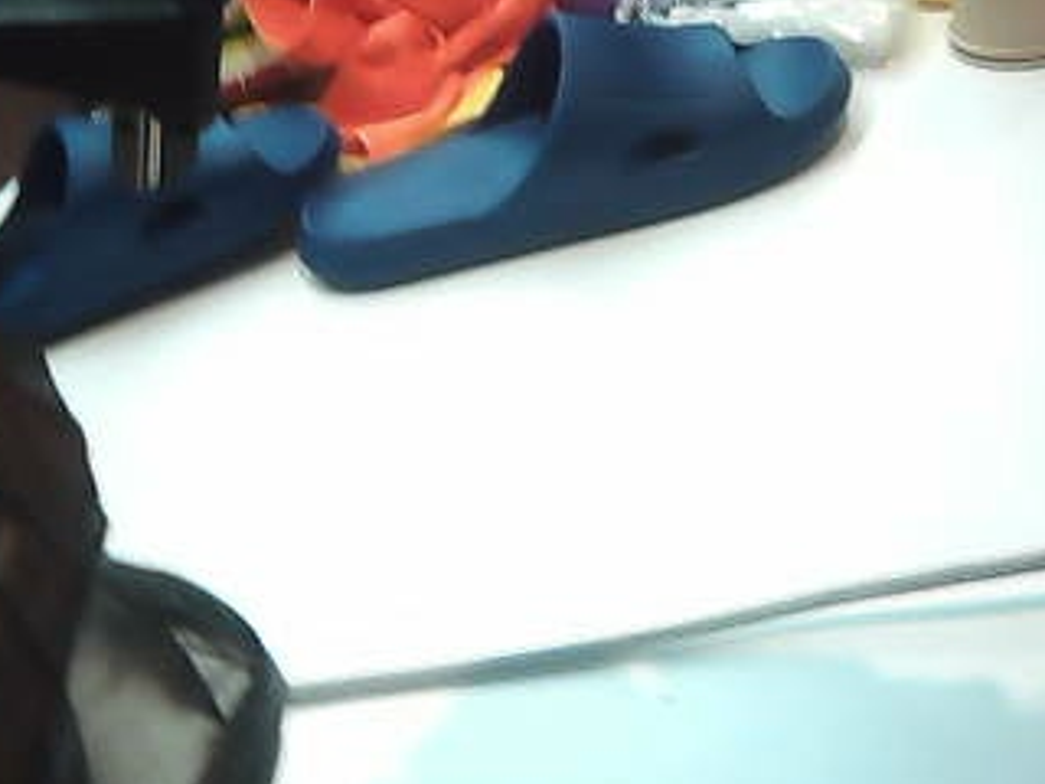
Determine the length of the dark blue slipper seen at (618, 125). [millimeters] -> 265
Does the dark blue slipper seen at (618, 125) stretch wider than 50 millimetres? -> Yes
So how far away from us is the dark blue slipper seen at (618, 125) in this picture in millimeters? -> 699
